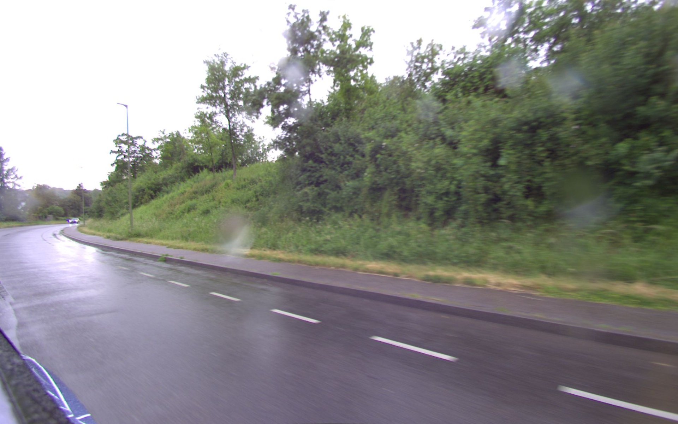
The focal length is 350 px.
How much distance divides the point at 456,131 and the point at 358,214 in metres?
4.02

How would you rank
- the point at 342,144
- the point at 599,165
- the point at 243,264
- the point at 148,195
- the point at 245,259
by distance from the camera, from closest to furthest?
the point at 599,165, the point at 243,264, the point at 245,259, the point at 342,144, the point at 148,195

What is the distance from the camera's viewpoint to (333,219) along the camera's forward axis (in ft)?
41.3

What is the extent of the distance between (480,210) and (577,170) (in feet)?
7.29

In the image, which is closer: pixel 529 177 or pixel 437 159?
pixel 529 177

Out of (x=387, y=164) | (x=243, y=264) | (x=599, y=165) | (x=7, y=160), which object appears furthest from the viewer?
(x=7, y=160)

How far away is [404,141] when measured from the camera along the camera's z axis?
11.8m

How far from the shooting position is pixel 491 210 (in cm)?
892

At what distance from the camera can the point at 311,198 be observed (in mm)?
13127

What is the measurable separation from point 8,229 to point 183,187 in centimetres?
4530

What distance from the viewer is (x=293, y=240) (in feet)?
39.2

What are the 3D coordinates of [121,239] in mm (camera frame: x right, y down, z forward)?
(-12994, 1721, 21576)

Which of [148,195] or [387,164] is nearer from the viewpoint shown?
[387,164]

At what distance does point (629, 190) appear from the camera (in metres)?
7.30

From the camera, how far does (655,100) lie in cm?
694

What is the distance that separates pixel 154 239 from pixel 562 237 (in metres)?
20.4

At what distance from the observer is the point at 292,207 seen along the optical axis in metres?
14.1

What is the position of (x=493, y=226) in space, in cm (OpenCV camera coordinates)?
(403, 38, 887)

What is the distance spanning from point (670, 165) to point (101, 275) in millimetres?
13082

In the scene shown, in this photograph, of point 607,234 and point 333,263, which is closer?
point 607,234

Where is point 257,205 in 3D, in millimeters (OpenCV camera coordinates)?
(-3893, -275, 18116)

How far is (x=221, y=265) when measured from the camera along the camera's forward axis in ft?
32.6

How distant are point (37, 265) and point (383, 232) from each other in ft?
38.6
